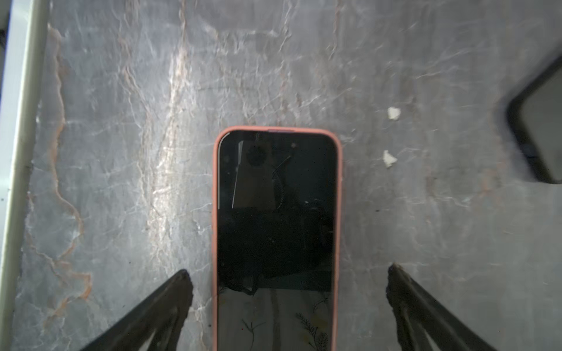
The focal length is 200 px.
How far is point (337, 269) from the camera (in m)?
0.135
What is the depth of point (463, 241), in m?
0.152
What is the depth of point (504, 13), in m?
0.150
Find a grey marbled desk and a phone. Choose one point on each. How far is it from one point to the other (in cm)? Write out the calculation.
Grey marbled desk: at (121, 151), depth ≈ 11.0 cm
Phone: at (276, 212), depth ≈ 12.3 cm
Difference across the image ≈ 9.2 cm
Depth difference = 12.3 - 11.0 = 1.3 cm
Straight-line distance = sqrt(difference across the image^2 + depth difference^2) = sqrt(9.2^2 + 1.3^2) = 9.3 cm
